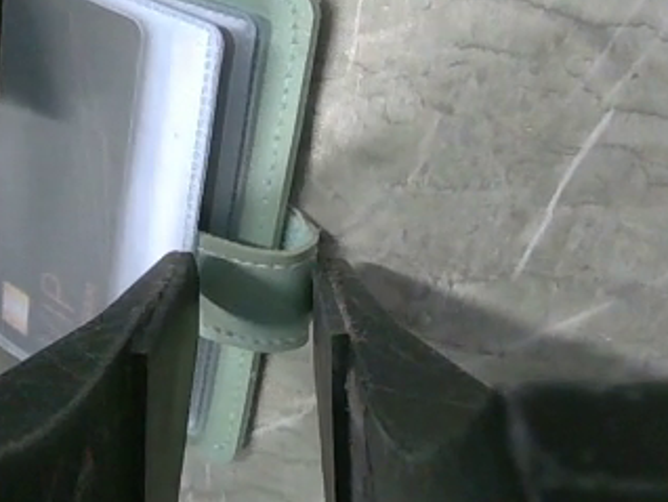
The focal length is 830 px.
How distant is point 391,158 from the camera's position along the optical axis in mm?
142

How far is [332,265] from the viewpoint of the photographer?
0.140 m

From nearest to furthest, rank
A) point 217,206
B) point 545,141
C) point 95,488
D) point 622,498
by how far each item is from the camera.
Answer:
point 622,498 → point 95,488 → point 545,141 → point 217,206

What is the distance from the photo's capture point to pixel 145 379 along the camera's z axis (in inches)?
3.86

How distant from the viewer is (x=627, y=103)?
122 mm

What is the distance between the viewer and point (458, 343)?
15.0 centimetres

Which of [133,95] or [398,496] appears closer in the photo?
[398,496]

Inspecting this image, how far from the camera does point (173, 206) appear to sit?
5.86 inches

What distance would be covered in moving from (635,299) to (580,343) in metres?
0.012

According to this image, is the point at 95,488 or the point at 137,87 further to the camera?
the point at 137,87

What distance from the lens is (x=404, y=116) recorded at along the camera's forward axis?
138mm

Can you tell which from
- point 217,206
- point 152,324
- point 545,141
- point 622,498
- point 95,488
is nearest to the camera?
point 622,498

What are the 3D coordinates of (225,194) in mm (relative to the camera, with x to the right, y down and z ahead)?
(-20, -10, 149)

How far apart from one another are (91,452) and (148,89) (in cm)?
8.3

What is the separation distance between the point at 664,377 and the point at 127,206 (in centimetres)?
9.8

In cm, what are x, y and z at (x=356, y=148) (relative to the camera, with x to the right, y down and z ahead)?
(0.4, -1.8, 14.5)

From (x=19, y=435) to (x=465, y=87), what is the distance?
88 millimetres

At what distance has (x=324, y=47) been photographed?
5.51 inches

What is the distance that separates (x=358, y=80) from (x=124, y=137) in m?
0.044

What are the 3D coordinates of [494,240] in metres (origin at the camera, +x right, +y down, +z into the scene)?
(0.027, -0.002, 0.140)

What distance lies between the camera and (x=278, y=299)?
15.0cm

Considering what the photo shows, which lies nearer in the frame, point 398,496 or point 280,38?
point 398,496
